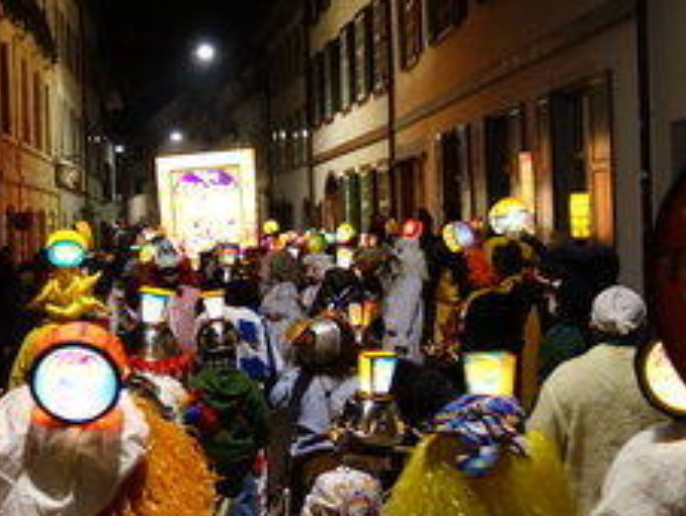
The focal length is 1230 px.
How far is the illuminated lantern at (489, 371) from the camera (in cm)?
330.0
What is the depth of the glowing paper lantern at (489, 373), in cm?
330.0
